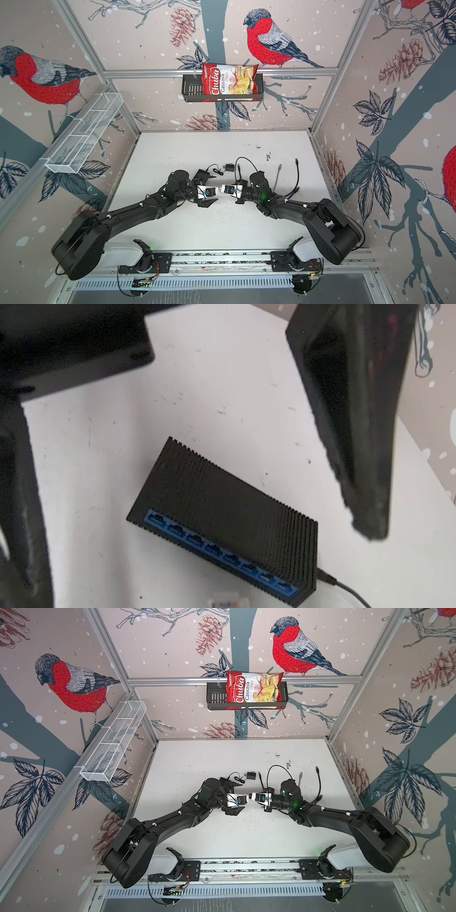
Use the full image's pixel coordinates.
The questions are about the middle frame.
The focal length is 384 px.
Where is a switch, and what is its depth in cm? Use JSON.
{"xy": [223, 521], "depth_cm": 27.1}
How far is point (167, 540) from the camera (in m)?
0.269
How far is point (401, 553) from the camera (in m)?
0.401
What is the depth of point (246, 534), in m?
0.273
